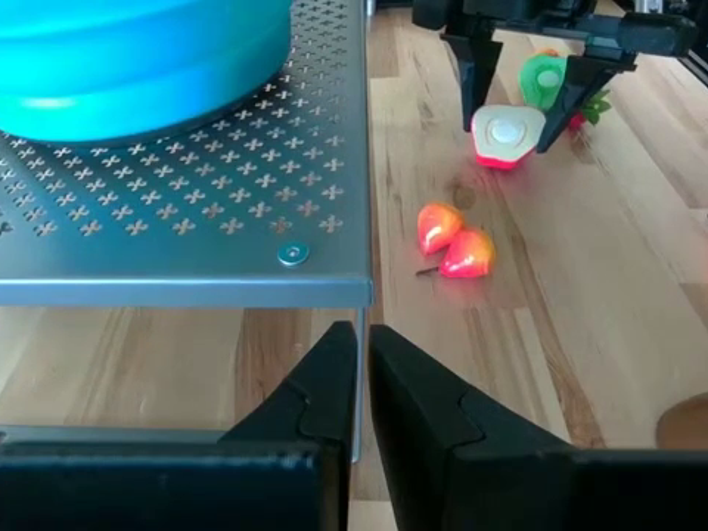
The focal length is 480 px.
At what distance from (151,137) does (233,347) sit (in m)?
0.142

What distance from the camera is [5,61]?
0.447 ft

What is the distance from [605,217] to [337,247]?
0.284 m

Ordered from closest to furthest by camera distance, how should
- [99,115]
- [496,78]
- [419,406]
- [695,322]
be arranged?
1. [419,406]
2. [99,115]
3. [695,322]
4. [496,78]

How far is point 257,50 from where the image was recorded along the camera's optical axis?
0.181m

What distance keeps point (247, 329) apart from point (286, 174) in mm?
148

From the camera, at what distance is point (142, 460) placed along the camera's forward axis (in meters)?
0.034

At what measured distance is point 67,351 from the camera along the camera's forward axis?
0.913 feet

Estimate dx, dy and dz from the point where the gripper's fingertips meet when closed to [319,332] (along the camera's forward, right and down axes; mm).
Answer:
(178, -22, 21)

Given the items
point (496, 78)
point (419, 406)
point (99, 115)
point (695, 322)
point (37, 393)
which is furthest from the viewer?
point (496, 78)

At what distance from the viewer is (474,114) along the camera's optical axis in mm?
397

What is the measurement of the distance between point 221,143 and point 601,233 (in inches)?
10.84

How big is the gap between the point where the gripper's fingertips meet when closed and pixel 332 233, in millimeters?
47

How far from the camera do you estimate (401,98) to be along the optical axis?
0.486 meters

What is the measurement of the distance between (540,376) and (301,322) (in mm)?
138

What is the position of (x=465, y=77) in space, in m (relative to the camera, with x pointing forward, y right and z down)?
(0.389, 0.088, -0.150)

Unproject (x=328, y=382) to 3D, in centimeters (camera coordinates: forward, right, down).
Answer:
(7.5, -0.4, 1.8)

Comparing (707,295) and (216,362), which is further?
(707,295)

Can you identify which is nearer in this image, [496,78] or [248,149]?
[248,149]

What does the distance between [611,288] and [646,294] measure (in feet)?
0.066

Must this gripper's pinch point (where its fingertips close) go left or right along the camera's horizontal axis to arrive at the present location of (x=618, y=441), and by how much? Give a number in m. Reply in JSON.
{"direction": "right", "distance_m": 0.128}

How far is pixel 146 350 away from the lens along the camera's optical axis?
0.917 ft

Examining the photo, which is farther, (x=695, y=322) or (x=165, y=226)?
(x=695, y=322)

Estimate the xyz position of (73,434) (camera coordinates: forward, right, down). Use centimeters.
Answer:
(24.2, -15.1, 9.1)

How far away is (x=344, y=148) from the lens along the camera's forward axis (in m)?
0.177

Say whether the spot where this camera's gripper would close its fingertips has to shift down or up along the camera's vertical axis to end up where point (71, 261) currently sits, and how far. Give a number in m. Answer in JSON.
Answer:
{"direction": "up", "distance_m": 0.021}

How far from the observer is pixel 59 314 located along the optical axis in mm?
298
